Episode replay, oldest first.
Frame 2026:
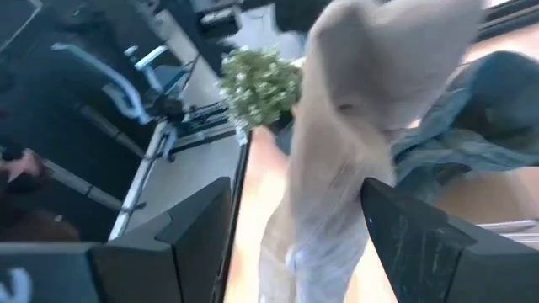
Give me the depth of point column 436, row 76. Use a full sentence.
The image puts point column 436, row 76 at a depth of 0.114 m.
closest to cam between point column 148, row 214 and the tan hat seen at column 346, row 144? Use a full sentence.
Of point column 148, row 214 and the tan hat seen at column 346, row 144, the one in front from the camera's view is the tan hat seen at column 346, row 144.
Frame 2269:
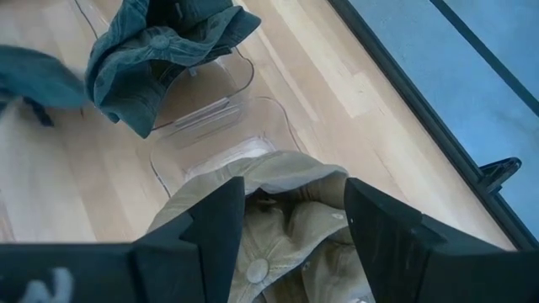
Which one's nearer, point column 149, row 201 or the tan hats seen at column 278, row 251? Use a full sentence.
Of point column 149, row 201 and the tan hats seen at column 278, row 251, the one in front from the camera's view is the tan hats seen at column 278, row 251.
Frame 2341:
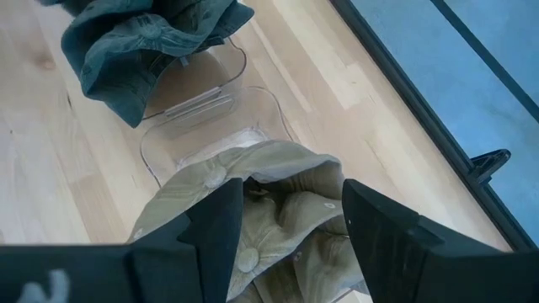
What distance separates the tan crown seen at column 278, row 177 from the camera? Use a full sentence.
The z-distance from the camera to the tan crown seen at column 278, row 177 is 0.215 m.
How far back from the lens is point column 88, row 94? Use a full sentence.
The image puts point column 88, row 94 at a depth of 0.260 m.
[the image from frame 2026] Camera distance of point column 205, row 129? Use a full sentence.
Point column 205, row 129 appears at a camera distance of 0.849 m.
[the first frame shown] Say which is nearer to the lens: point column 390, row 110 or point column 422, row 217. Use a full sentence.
From the camera's viewpoint, the closer of point column 390, row 110 and point column 422, row 217 is point column 422, row 217.
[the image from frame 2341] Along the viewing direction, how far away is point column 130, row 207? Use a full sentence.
The distance from the camera to point column 130, row 207 comes out to 0.385 m.
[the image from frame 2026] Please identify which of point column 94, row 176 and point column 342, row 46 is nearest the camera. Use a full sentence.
Checking point column 94, row 176 against point column 342, row 46, the one with less depth is point column 342, row 46.
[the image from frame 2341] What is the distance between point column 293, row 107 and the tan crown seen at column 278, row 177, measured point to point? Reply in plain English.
Straight-line distance, point column 293, row 107 to the tan crown seen at column 278, row 177: 0.250 m.
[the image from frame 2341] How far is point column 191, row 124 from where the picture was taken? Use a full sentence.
Seen from the camera, point column 191, row 124 lies at a depth of 0.425 m.
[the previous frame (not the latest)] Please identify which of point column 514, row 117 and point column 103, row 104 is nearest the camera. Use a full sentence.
Of point column 103, row 104 and point column 514, row 117, the one nearer the lens is point column 103, row 104.
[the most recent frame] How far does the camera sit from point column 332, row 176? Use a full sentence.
The camera sees point column 332, row 176 at a depth of 0.221 m.
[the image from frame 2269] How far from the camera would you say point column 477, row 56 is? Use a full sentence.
In camera coordinates, point column 477, row 56 has a depth of 1.566 m.
